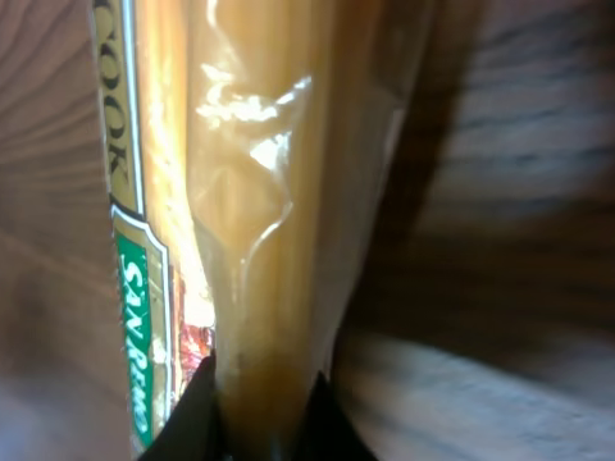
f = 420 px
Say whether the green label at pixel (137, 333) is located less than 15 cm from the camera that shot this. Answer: Yes.
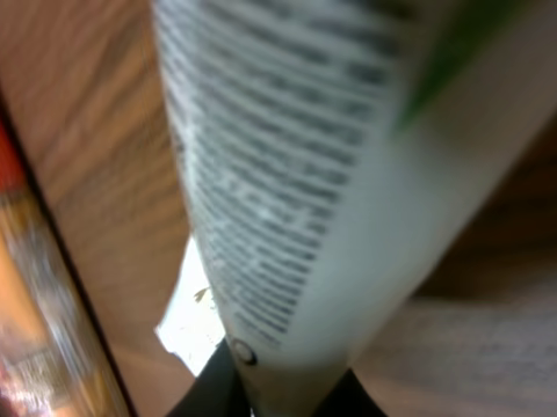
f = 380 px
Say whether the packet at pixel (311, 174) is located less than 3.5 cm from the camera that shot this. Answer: No.
